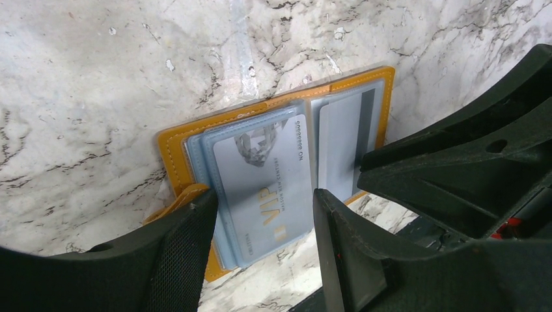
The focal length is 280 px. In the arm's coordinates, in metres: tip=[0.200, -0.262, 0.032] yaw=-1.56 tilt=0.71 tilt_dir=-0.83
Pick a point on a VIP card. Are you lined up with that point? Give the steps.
VIP card: pixel (260, 162)
Where the gripper would land, going straight down: (254, 186)
Offset right in the image: about 0.004 m
Offset up in the image: about 0.013 m
Image right, in the arm's axes = (cos(yaw), sin(yaw)) = (cos(-1.56), sin(-1.56)) = (0.011, -1.000)
Image up, in the arm's axes = (-sin(yaw), cos(yaw)) = (1.000, 0.011)
Move = offset right * image right + offset up * image up = 0.004 * (0.011, -1.000) + 0.013 * (1.000, 0.011) = (0.013, -0.004) m
Target = tip + move = (0.200, -0.262) + (0.013, -0.004) = (0.213, -0.266) m
Length of the move = sqrt(0.013^2 + (-0.004)^2) = 0.014 m
Lined up (within 0.02 m)? 0.014 < 0.02, so yes
